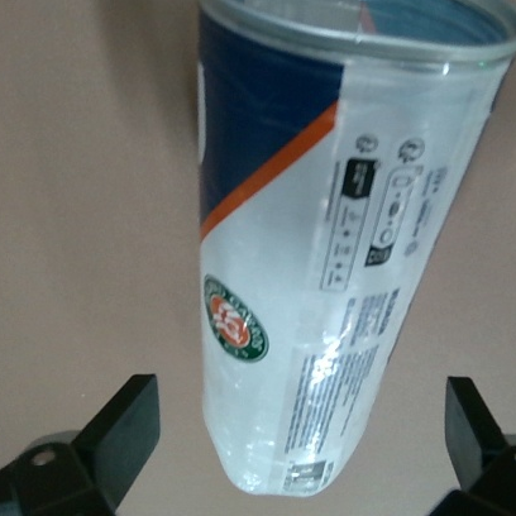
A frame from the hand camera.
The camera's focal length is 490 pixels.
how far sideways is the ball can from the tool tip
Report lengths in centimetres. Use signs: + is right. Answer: 1.0
